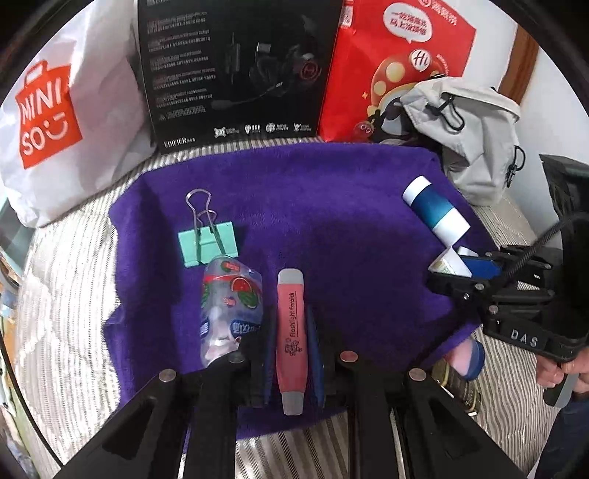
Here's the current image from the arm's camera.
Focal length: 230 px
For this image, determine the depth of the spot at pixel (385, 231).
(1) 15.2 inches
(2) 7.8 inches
2
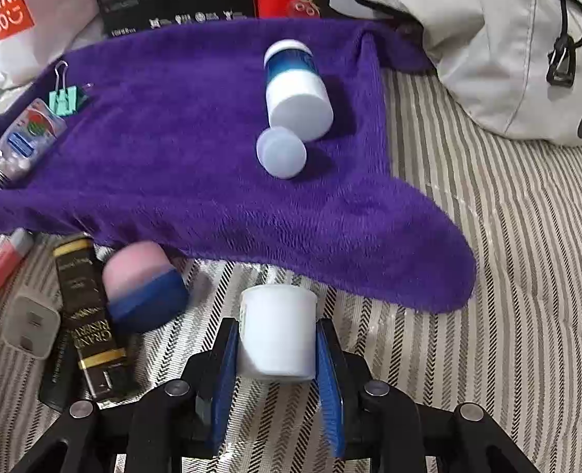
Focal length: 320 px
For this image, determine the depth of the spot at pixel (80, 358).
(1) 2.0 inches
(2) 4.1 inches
2
